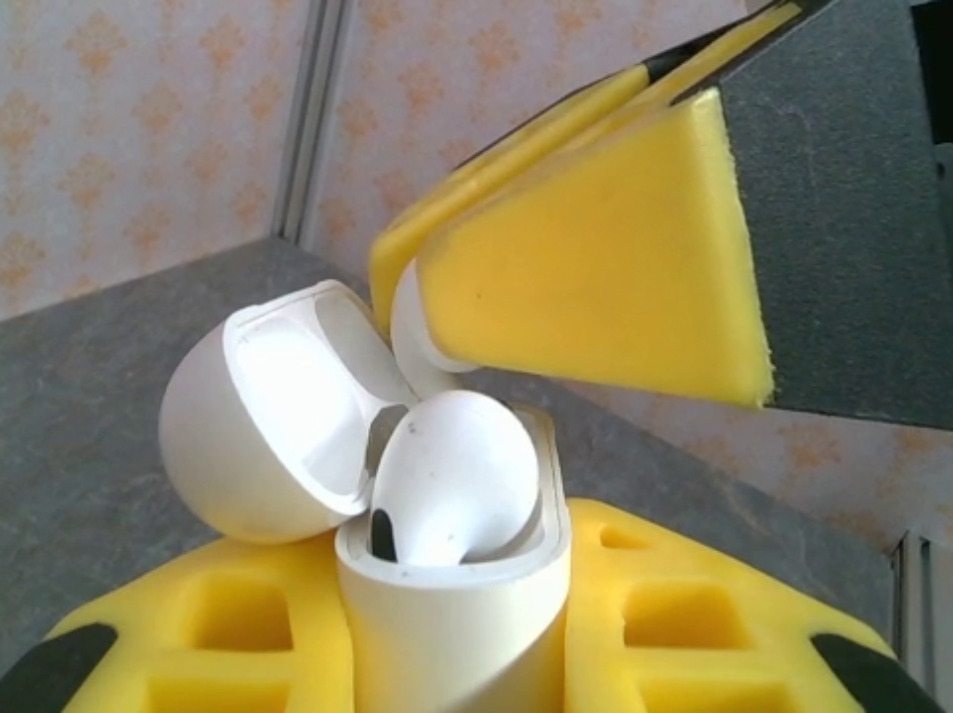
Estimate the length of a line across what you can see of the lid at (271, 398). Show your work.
Physical span ≈ 2.1 cm
Endpoints: (226, 319), (340, 521)
Span in pixels = √((340 − 226)² + (521 − 319)²) = 232 px
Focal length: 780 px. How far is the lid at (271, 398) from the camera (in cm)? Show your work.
Distance = focal length × physical span / span in pixels = 780 × 2.1 / 232 = 7.1 cm
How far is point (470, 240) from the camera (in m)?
0.091
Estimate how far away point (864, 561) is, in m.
0.646
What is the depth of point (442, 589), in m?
0.061
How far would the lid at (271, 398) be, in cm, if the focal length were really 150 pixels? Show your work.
Distance = focal length × physical span / span in pixels = 150 × 2.1 / 232 = 1.4 cm
